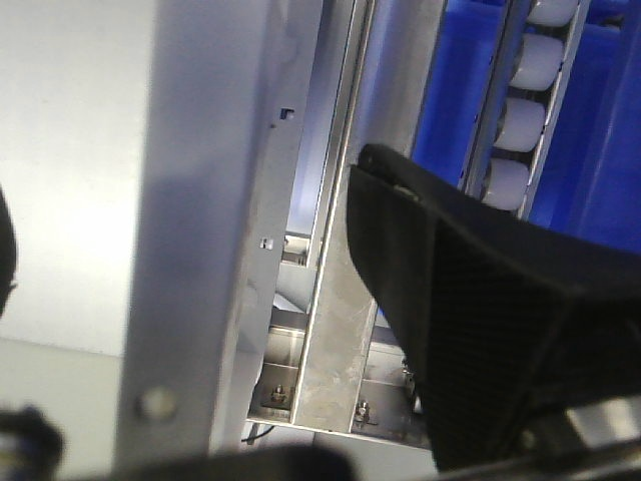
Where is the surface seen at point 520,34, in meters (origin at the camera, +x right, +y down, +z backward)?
(0.105, -0.099, -0.261)

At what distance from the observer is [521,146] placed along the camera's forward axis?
27.4cm

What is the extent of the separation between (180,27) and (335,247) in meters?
0.19

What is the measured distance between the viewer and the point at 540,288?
6.1 cm

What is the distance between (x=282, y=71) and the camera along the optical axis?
24.6 centimetres

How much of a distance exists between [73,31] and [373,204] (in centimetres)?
23.0

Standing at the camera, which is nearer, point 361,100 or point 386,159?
point 386,159

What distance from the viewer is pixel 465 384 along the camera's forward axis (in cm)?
8.2

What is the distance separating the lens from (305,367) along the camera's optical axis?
0.884 feet

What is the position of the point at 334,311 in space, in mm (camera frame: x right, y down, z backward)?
(8, 46, -262)

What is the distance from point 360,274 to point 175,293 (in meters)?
0.07

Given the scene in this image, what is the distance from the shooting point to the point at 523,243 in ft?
0.25

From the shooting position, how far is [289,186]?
0.27m

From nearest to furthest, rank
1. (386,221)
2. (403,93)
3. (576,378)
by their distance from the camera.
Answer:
(576,378)
(386,221)
(403,93)

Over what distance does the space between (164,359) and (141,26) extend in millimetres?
244

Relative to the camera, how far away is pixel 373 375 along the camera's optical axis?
302mm

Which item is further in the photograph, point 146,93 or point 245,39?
point 146,93

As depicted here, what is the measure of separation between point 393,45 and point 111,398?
0.818 ft

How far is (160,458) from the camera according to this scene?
62mm

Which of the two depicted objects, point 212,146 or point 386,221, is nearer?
point 212,146

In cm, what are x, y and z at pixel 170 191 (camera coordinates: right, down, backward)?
(-2.1, -0.4, -7.0)

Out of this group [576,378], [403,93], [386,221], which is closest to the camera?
[576,378]
